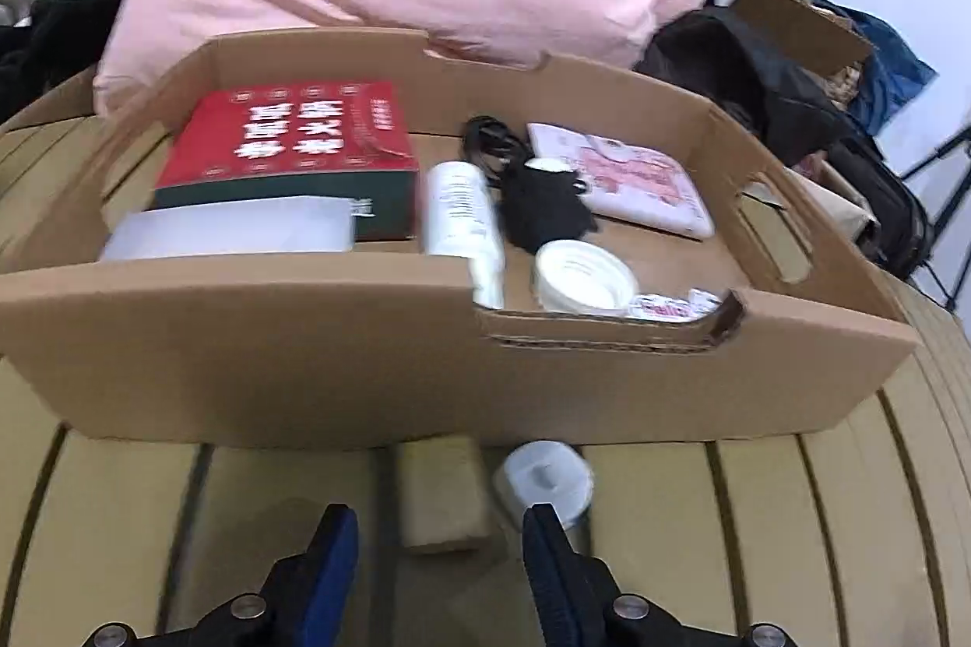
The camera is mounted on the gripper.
the small tan rectangular block at (x=441, y=495) grasp width = 0.023 metres
measured depth of the small tan rectangular block at (x=441, y=495) = 0.127 metres
